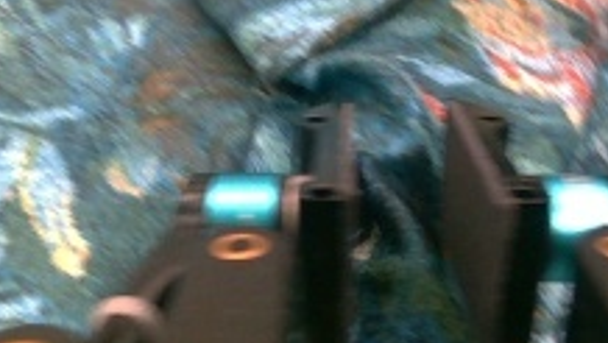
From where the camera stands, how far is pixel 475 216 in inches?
3.48

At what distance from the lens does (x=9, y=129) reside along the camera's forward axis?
0.12 m

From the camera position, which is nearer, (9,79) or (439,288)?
(439,288)

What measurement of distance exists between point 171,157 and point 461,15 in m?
0.08

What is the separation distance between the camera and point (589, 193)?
82 mm

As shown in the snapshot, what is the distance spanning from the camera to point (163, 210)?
0.12 metres

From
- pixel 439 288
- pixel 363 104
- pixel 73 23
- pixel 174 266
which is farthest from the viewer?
pixel 73 23

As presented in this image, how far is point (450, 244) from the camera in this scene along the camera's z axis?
0.10 m

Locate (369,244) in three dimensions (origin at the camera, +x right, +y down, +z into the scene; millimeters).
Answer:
(11, 12, 102)

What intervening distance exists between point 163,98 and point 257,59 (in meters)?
0.02

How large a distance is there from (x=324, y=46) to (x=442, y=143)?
3.3 cm

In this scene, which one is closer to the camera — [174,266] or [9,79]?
[174,266]

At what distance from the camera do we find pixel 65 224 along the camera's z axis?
0.11m

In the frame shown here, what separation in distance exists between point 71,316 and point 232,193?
0.04m

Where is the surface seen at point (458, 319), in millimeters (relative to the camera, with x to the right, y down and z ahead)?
(25, 24, 98)

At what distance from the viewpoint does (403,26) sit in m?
0.14

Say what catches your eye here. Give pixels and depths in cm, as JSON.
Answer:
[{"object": "shirt", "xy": [32, 93], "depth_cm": 12.9}]

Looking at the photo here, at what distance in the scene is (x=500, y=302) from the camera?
3.24 inches
